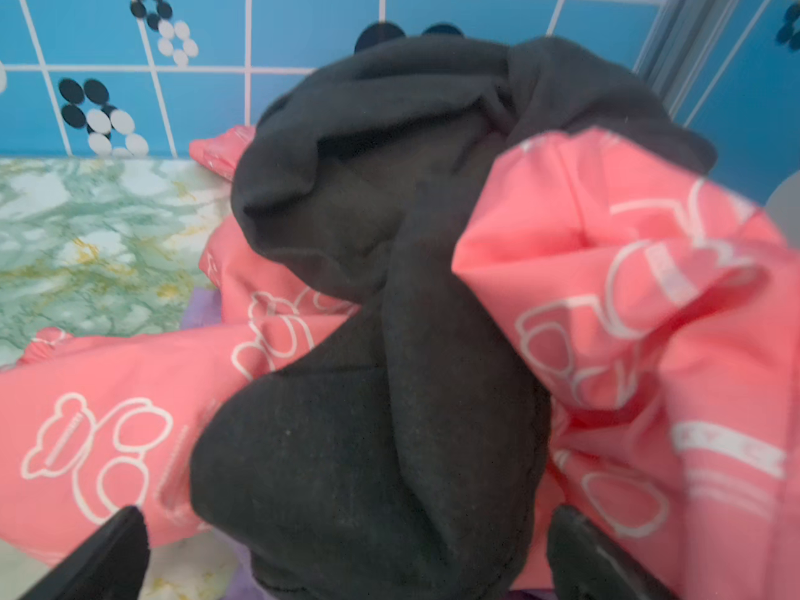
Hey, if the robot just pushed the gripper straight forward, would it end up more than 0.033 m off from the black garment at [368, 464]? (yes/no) No
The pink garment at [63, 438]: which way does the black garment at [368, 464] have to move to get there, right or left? Left
